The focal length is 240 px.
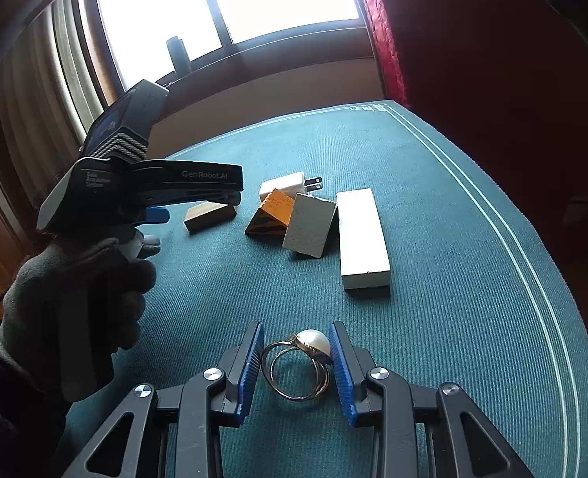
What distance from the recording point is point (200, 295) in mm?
175

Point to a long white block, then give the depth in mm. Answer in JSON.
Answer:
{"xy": [361, 236], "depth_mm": 156}

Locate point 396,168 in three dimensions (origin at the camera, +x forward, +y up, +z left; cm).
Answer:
(24.1, 8.0, -11.1)

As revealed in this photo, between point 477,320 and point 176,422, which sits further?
point 477,320

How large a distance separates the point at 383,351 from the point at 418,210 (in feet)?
0.407

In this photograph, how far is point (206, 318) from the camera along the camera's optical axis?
15.8 centimetres

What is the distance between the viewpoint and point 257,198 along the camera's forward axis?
0.260 metres

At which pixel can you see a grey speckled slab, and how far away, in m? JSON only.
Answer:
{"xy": [310, 225], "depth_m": 0.173}

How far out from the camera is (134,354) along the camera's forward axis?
14.6cm

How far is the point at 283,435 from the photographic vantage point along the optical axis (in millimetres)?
90

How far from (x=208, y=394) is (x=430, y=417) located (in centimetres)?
7.5

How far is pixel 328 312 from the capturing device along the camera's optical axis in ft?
0.454

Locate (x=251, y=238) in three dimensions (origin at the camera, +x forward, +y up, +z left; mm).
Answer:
(210, 1, 37)

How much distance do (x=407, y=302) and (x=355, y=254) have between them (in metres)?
0.044

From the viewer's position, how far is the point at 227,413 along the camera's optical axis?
5.8 cm

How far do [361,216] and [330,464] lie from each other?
0.158 m

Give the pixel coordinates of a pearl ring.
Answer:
(299, 364)

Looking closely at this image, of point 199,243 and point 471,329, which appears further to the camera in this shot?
point 199,243

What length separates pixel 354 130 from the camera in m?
0.358

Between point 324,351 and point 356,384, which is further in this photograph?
point 324,351
